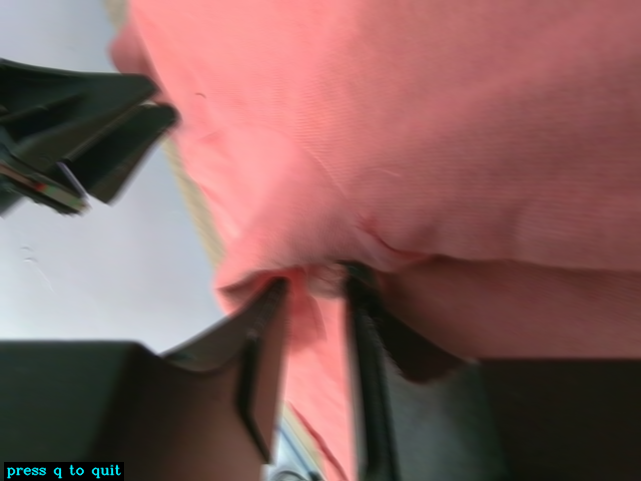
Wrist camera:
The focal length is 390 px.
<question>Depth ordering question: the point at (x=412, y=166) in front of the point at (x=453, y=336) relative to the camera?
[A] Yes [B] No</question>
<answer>A</answer>
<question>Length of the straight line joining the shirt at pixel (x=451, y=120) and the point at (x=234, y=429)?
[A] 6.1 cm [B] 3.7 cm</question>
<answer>A</answer>
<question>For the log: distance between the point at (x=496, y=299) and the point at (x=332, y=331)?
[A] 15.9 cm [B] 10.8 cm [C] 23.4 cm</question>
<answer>B</answer>
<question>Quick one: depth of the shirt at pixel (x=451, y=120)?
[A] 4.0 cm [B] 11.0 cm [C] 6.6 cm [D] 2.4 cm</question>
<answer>C</answer>
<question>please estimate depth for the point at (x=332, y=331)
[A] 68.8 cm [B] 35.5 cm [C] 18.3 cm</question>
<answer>C</answer>
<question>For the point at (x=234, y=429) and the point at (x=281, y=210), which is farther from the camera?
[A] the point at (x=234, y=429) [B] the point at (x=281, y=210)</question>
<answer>B</answer>
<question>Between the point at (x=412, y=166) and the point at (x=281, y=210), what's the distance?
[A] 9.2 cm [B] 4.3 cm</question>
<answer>B</answer>
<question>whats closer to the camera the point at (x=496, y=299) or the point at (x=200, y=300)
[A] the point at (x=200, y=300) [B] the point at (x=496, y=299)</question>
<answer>B</answer>
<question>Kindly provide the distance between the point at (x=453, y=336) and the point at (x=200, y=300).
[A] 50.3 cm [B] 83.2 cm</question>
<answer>A</answer>
